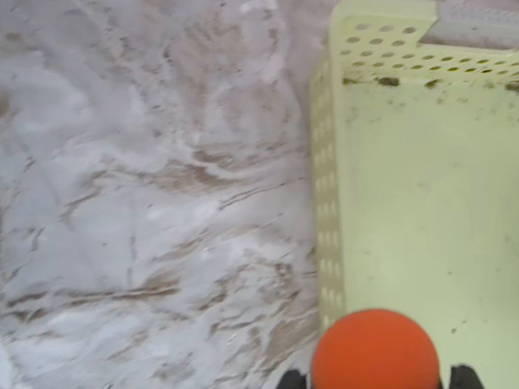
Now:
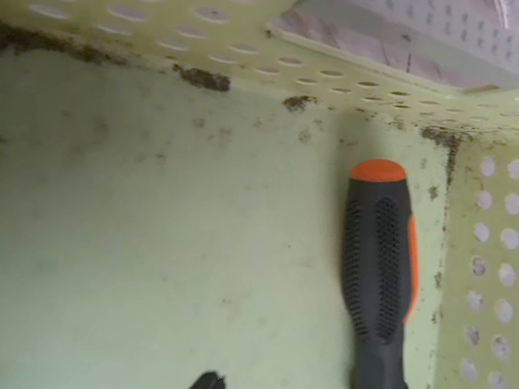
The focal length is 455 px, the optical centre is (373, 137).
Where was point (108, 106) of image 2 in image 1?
[355, 101]
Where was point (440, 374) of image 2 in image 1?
out of view
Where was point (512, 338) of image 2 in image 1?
out of view
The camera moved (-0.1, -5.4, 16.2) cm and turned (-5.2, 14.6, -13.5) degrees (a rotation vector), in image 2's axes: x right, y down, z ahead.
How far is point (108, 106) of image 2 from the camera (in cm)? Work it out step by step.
In image 1: (355, 101)
Lens distortion: small
Corrected for the turn = (355, 101) rotated by (5.2, -14.6, 13.5) degrees = (250, 39)
Disparity in x = 250 - 108 = 142 px
Pixels from centre = 250 - 373 = -123 px
Depth = (focal length * move right - pixels from centre * move ahead) / disparity = (455 * (-0.1) - (-123) * 16.2) / 142 = (-45.5 - (-1992.6)) / 142 = 1947.1 / 142 = 13.7 cm
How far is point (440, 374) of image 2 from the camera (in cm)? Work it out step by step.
In image 1: out of view, so can't triangulate
Estimated depth ~ 22.0 cm
